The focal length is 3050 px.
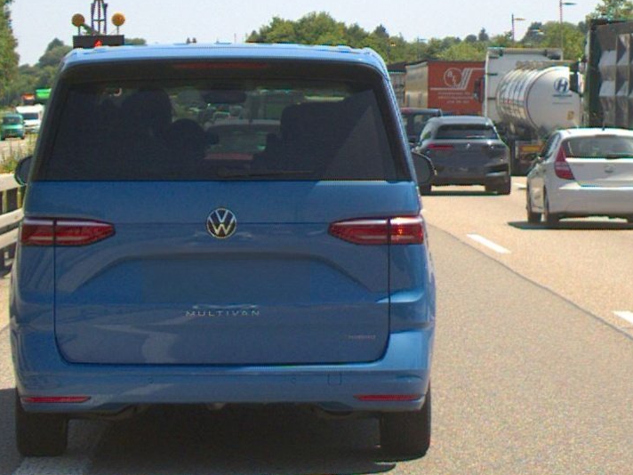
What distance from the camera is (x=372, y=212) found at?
1282 centimetres

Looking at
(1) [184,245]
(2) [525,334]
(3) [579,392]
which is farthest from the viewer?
(2) [525,334]

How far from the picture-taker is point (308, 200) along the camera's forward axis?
12.8 m

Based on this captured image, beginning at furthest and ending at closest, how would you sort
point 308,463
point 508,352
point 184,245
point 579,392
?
1. point 508,352
2. point 579,392
3. point 308,463
4. point 184,245

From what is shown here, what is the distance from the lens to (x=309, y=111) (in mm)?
12782

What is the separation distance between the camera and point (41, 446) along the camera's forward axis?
13185 mm

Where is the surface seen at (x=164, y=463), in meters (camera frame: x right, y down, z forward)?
(-0.68, 1.00, 13.58)

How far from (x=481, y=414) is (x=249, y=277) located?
3.44m

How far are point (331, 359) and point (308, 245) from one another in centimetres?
49

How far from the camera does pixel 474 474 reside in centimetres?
1327

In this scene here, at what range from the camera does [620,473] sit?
13.4m

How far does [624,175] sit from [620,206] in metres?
0.53

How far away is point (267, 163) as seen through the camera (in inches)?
507

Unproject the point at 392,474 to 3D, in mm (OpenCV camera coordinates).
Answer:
(328, 1021, 13252)

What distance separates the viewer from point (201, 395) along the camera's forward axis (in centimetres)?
1273

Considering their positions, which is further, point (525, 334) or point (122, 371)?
point (525, 334)

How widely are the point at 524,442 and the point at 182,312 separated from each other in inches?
99.1

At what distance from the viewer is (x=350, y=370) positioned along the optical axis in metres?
12.8

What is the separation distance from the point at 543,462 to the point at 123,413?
6.91 feet

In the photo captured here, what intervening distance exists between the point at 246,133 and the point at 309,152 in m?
0.28

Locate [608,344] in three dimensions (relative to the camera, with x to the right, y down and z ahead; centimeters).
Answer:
(199, 73, 2079)

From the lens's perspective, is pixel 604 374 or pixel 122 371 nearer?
pixel 122 371

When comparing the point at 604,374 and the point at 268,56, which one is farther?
the point at 604,374
